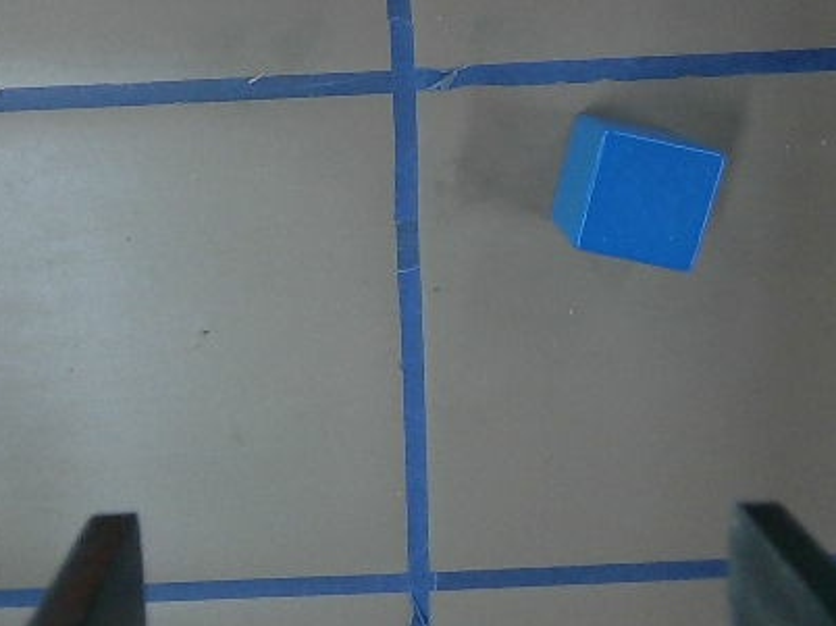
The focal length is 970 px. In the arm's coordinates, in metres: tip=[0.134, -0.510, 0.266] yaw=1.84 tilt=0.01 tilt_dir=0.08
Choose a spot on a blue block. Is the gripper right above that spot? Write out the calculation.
Blue block: at (637, 190)
Going straight down, the gripper lands at: (387, 237)
Error right in the image ≈ 0.096 m
Error up in the image ≈ 0.024 m
Image right, in the arm's axes = (cos(yaw), sin(yaw)) = (cos(1.84), sin(1.84)) = (-0.266, 0.964)
Image up, in the arm's axes = (-sin(yaw), cos(yaw)) = (-0.964, -0.266)
Move = error right · image right + error up · image up = 0.096 · (-0.266, 0.964) + 0.024 · (-0.964, -0.266) = (-0.049, 0.086) m
Target = tip + move = (0.134, -0.510) + (-0.049, 0.086) = (0.085, -0.424) m
Distance to move = √((-0.049)² + 0.086²) = 0.099 m
Lined up (within 0.02 m)? 0.099 ≥ 0.02, so no
